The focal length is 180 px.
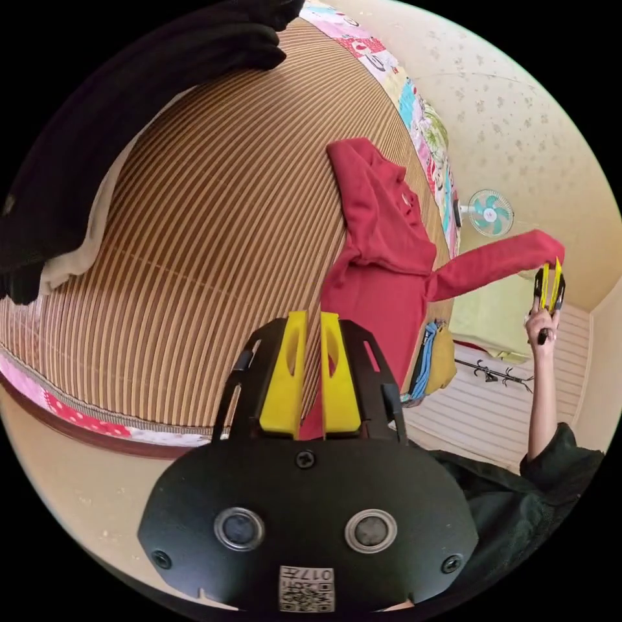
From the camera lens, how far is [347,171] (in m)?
0.262

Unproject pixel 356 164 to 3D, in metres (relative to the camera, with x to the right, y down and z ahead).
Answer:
(0.078, -0.279, 0.259)

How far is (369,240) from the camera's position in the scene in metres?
0.326

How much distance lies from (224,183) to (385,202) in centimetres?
32.7

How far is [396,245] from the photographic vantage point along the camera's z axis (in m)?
0.398

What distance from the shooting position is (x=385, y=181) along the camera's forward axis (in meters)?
0.341

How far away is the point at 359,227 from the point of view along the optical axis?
308 millimetres

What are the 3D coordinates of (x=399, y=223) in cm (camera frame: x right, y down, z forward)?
(21.0, -22.9, 38.3)

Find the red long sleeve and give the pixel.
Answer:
(382, 272)

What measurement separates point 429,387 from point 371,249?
886mm

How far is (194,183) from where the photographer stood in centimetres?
14.9

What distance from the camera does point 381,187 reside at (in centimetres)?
31.4

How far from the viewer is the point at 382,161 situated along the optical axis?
1.100 feet

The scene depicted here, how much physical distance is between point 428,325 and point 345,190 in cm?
79.2

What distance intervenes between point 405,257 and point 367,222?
189 mm
